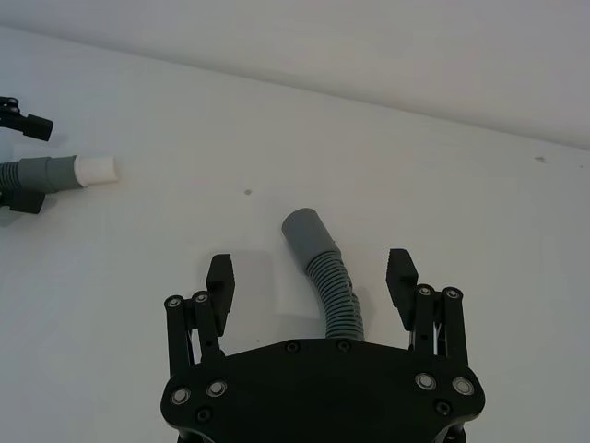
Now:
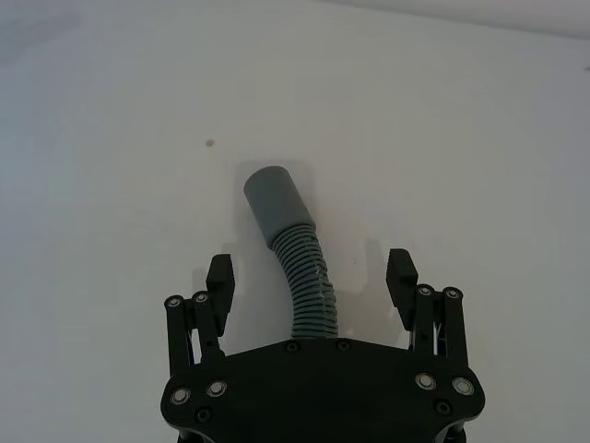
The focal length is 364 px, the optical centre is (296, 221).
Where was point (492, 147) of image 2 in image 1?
[475, 207]
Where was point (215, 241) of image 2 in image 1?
[257, 268]
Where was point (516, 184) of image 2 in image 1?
[495, 234]
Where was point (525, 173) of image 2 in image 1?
[501, 227]
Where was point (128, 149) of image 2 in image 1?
[179, 193]
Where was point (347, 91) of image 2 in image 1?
[359, 160]
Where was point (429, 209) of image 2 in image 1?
[430, 250]
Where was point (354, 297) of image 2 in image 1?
[376, 315]
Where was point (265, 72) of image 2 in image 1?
[293, 142]
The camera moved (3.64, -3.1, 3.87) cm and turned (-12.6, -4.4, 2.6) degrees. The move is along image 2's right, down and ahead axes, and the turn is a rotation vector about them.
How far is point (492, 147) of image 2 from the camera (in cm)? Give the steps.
Same point in image 1: (475, 207)
Lens distortion: small
With the camera's turn undone = (475, 207) rotated by (12.6, 4.4, -2.6) degrees = (516, 113)
Disparity in y = 113 − 147 = -34 px
Pixels from centre = 113 − 221 = -108 px
Depth = (focal length × move down − pixels from centre × move ahead) ÷ disparity = (364 × (-3.1) − (-108) × 3.87) ÷ (-34) = (-1128.4 − (-417.96)) ÷ (-34) = -710.44 ÷ (-34) = 20.9 cm
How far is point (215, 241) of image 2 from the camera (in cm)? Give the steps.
Same point in image 1: (257, 268)
Lens distortion: small
With the camera's turn undone = (257, 268) rotated by (12.6, 4.4, -2.6) degrees = (286, 189)
Disparity in x = 286 − 215 = 71 px
Pixels from centre = 286 − 296 = -10 px
Depth = (focal length × move right − pixels from centre × move ahead) ÷ disparity = (364 × 3.64 − (-10) × 3.87) ÷ 71 = (1324.96 − (-38.7)) ÷ 71 = 1363.66 ÷ 71 = 19.2 cm
